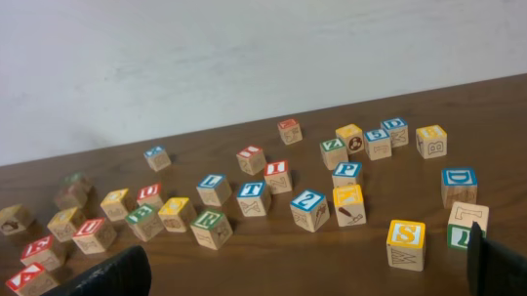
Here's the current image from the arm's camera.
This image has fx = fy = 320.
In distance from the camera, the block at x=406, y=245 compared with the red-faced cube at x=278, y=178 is closer.
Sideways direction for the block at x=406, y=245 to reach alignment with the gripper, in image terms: left.
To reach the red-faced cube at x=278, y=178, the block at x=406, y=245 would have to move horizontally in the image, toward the left.
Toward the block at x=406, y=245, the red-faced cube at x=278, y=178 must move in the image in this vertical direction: down.
